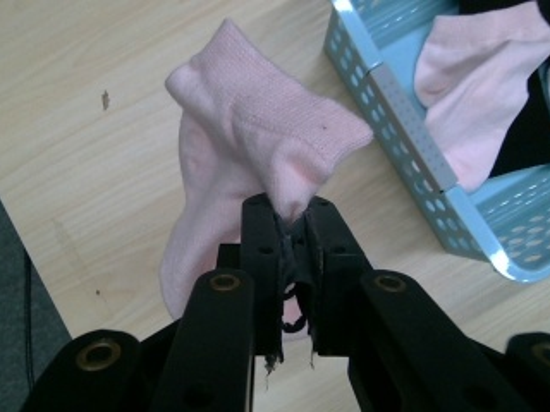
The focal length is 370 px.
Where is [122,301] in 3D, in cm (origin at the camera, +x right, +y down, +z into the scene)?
(-11.7, 7.4, 27.9)

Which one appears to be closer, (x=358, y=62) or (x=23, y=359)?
(x=358, y=62)

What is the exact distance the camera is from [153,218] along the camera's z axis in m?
0.284

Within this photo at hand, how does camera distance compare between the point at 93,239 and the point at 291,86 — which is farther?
the point at 93,239

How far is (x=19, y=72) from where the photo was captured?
11.27 inches

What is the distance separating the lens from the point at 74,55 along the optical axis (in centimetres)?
28.9

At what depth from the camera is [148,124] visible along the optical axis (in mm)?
288

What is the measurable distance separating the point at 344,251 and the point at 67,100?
0.289 meters

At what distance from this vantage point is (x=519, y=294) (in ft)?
0.961

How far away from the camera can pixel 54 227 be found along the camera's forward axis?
0.280 meters

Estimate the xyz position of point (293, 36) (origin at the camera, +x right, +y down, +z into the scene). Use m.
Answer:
(0.014, -0.135, 0.298)

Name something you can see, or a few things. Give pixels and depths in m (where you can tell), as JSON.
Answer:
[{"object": "light blue basket", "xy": [406, 112], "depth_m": 0.212}, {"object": "pink sock", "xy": [250, 163]}]

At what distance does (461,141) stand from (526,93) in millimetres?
51

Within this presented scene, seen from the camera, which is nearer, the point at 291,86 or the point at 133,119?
the point at 291,86

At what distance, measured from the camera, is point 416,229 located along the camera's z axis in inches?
11.51

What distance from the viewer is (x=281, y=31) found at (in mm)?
297

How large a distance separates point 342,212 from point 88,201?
198mm

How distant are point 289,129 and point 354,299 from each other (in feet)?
0.170
